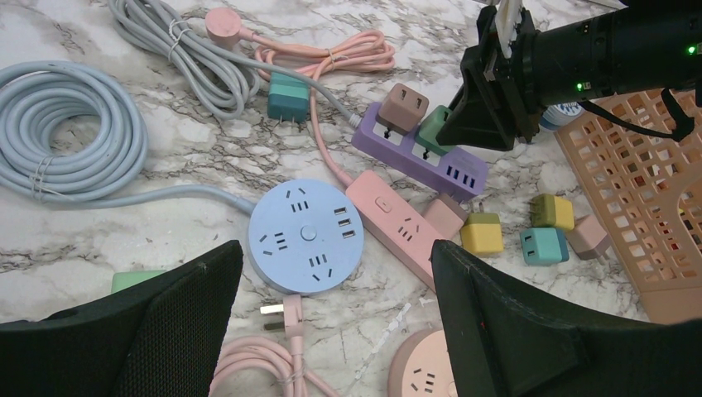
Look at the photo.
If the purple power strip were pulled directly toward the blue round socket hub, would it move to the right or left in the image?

left

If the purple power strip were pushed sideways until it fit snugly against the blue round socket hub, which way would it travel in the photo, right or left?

left

